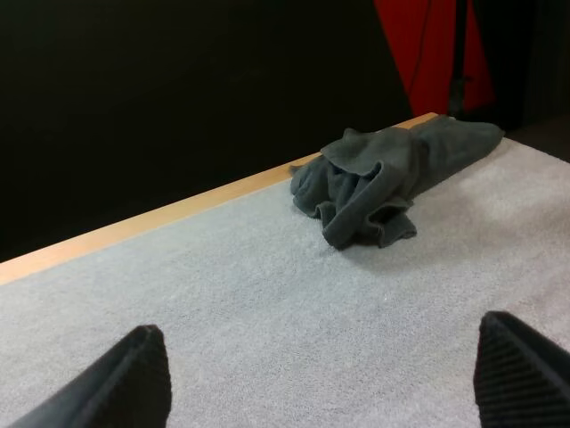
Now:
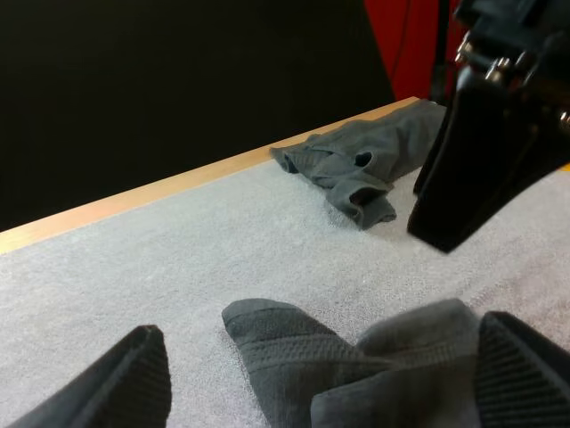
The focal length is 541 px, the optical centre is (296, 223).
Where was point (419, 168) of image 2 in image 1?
[440, 183]
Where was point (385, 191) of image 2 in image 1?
[404, 208]
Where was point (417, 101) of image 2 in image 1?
[435, 116]
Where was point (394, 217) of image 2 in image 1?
[414, 233]
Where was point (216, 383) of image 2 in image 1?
[239, 403]
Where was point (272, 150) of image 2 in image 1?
[291, 168]
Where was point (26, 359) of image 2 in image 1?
[52, 379]
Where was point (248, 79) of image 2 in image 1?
[266, 99]
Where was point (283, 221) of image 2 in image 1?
[303, 239]
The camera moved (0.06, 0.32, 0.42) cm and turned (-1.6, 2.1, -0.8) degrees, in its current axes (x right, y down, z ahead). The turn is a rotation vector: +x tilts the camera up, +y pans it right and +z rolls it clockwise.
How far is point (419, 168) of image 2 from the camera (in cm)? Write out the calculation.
Match in image 1: (440, 183)
Lens distortion: small
Without the rotation = (440, 183) rotated by (1.6, -2.1, 0.8) degrees = (420, 170)
Shift in y = 170 - 168 = 2 px, too small to triangulate
Estimated depth: about 78.4 cm
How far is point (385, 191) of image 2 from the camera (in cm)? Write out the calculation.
Match in image 1: (404, 208)
Lens distortion: small
Without the rotation = (404, 208) rotated by (1.6, -2.1, 0.8) degrees = (384, 194)
Shift in y = 194 - 191 = 3 px, too small to triangulate
Estimated depth: about 70.2 cm
